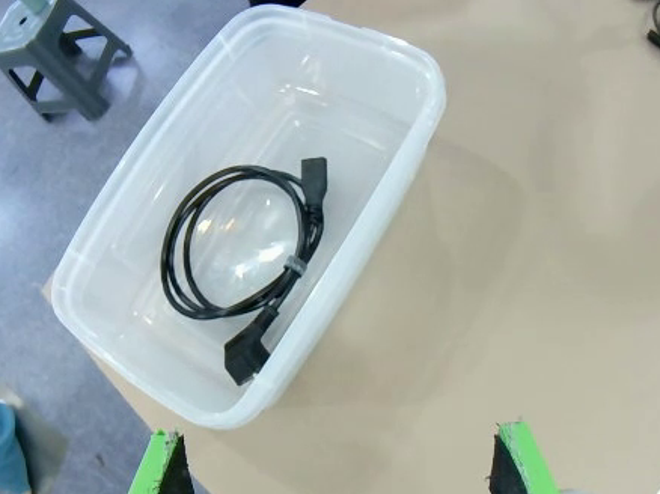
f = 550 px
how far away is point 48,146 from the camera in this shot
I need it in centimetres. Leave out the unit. 185.3
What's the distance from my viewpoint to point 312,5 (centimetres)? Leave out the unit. 60.8
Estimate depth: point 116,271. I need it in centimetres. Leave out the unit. 46.5
